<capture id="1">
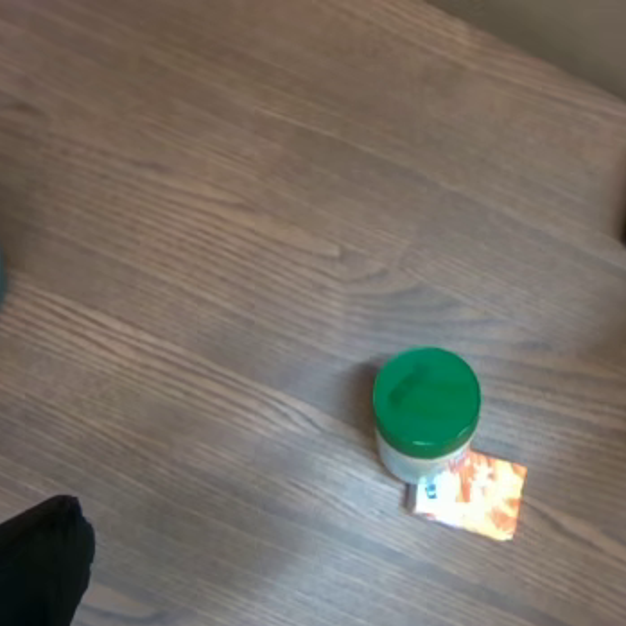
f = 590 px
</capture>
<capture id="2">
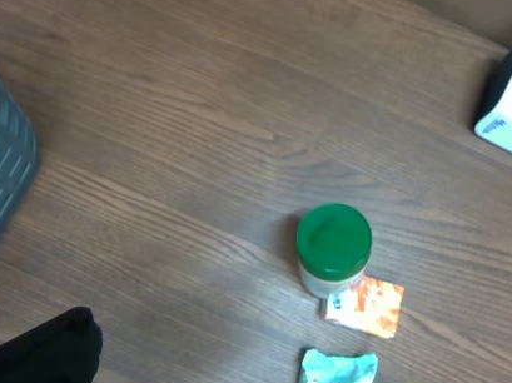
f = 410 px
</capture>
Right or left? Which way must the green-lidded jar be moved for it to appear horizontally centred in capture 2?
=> left
